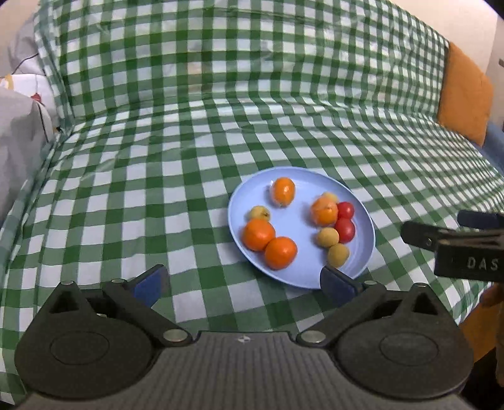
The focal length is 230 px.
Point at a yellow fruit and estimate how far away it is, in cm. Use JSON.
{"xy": [328, 237], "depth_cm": 28.3}
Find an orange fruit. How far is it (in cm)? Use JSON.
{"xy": [280, 252], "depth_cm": 24.8}
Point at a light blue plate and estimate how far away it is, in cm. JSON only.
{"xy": [291, 221], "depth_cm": 32.0}
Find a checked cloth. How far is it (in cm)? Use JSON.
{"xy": [181, 98], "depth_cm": 52.9}
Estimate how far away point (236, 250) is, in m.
0.282
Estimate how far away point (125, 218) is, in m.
0.299
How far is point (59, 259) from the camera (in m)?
0.234
